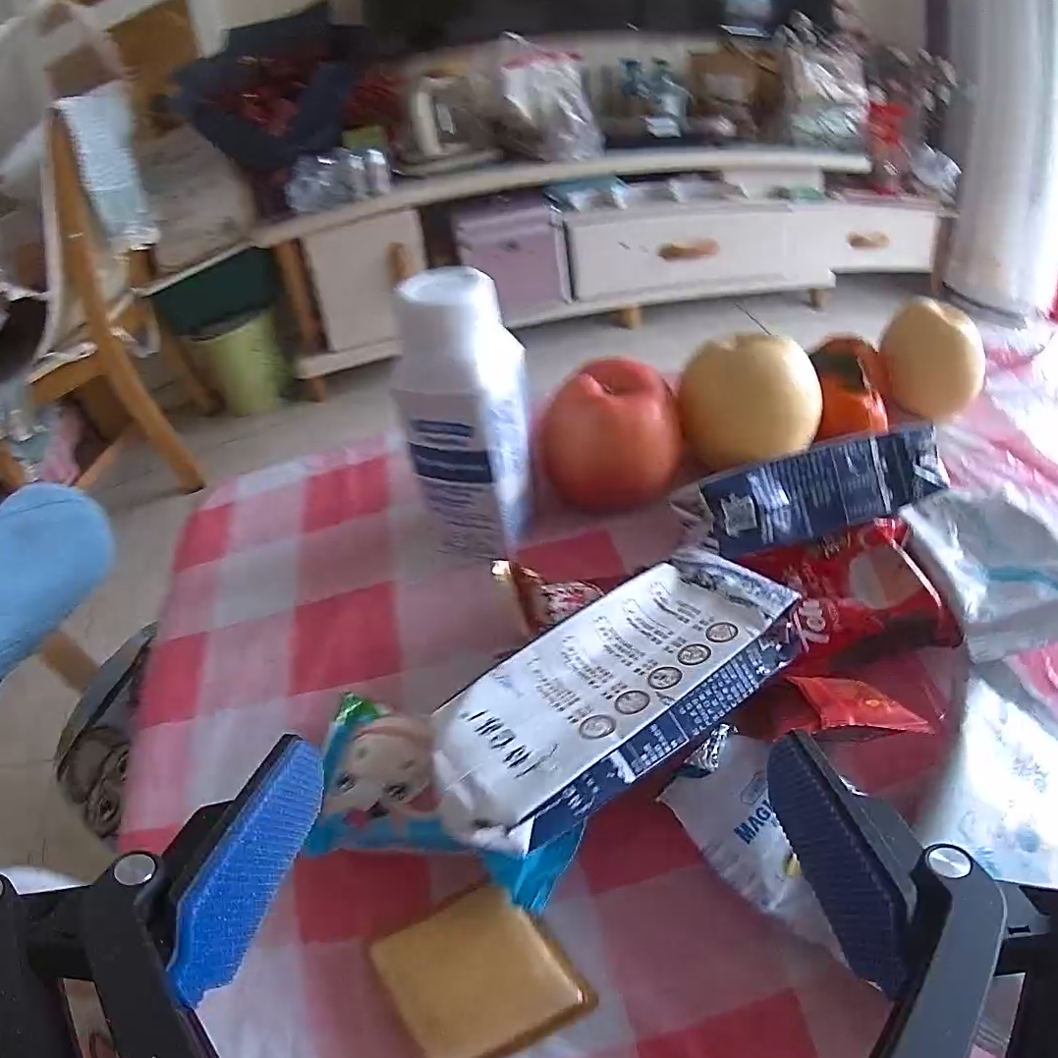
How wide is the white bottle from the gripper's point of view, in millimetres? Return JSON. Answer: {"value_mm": 57}
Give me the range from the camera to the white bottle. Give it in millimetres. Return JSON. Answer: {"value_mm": 237}
